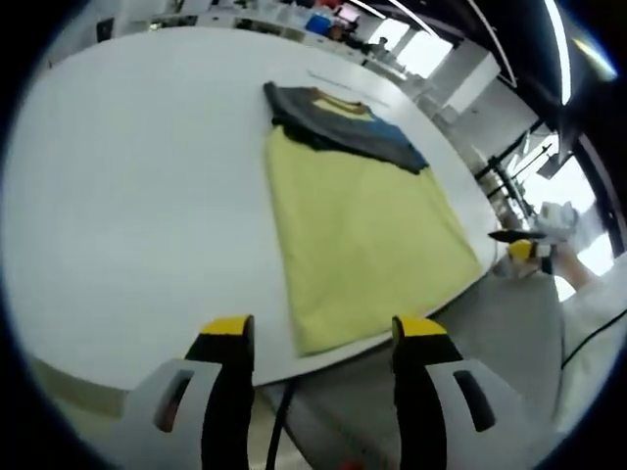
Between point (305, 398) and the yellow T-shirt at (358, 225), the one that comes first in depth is point (305, 398).
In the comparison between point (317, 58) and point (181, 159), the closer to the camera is point (181, 159).
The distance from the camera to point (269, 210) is 7.0 in.
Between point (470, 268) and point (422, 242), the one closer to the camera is point (422, 242).
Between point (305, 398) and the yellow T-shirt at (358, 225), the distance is 6.7 in.
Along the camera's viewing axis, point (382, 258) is 8.2 in out.
